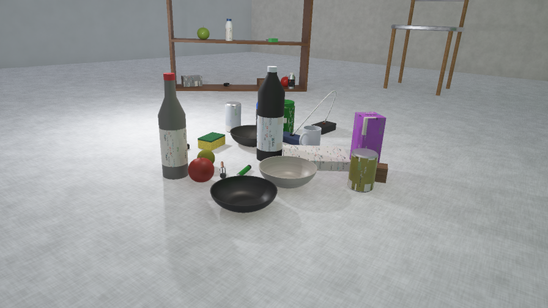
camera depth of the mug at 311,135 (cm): 126
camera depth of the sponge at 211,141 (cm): 124
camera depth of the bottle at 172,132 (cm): 97
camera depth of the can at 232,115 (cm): 143
